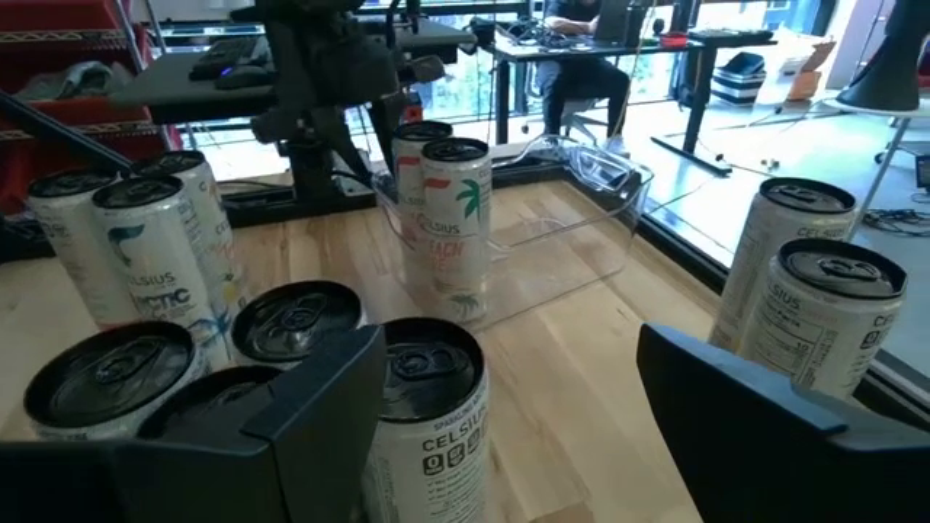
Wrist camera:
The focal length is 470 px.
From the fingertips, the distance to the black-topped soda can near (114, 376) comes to 0.16 m.
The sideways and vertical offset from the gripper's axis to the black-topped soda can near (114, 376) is 0.15 m left and 0.05 m down.
